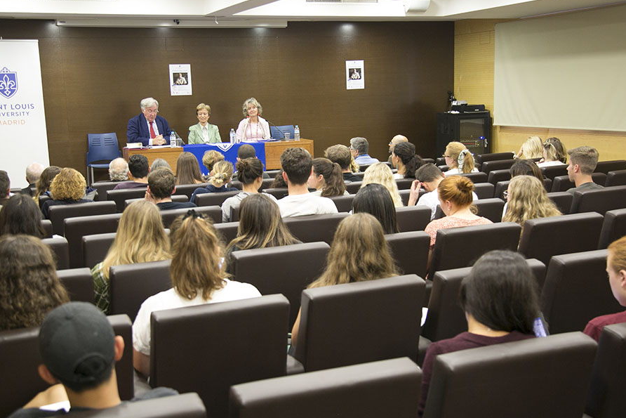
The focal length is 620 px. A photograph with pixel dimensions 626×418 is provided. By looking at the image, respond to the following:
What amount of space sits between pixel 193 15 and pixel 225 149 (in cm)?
230

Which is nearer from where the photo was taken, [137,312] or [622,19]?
[137,312]

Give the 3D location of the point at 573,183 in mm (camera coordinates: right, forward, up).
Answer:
(2552, 6109, 248)

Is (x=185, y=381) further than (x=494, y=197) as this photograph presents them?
No

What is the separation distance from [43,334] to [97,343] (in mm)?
137

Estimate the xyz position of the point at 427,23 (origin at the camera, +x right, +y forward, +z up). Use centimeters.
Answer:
(228, 1240, 368)

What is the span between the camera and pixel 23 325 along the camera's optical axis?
2.10 m

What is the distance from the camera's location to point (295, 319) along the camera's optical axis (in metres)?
3.61

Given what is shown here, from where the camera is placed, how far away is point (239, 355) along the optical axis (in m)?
2.34

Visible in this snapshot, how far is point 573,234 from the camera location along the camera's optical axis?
388 centimetres

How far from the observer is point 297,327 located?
2845 millimetres

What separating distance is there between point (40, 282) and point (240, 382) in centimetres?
81

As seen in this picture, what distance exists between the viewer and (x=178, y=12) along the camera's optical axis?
956 cm

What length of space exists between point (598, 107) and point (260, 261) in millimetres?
8689

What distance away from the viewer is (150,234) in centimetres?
317

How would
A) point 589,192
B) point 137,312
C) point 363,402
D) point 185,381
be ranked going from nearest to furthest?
point 363,402 < point 185,381 < point 137,312 < point 589,192

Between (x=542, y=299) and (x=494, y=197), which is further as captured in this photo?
(x=494, y=197)

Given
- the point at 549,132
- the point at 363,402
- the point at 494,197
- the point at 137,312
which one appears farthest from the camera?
the point at 549,132

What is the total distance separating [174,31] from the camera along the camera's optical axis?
1048cm

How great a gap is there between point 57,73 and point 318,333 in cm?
888

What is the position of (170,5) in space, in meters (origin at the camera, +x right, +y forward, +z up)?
(-2.15, 9.47, 3.09)

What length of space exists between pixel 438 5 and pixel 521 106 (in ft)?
7.89

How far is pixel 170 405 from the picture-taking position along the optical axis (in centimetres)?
150
